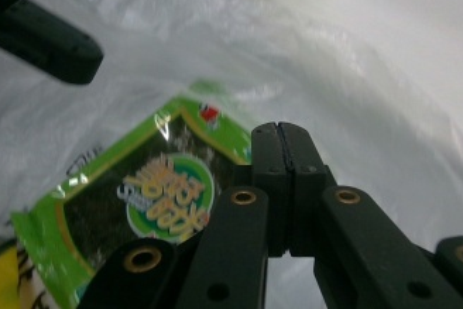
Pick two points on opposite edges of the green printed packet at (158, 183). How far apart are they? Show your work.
Real size ≈ 13.2 cm
Endpoints: (38, 271), (239, 126)
Size in pixels = √((239 - 38)² + (271 - 126)²) = 248 px
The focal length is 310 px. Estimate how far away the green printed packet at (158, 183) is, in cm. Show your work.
Distance = focal length · real size / size in pixels = 310 · 13.2 / 248 = 16.5 cm
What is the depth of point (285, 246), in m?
0.08
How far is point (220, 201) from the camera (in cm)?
7.0
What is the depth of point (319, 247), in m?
0.08
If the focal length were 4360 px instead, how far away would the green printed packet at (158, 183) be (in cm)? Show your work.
Distance = focal length · real size / size in pixels = 4360 · 13.2 / 248 = 232.1 cm
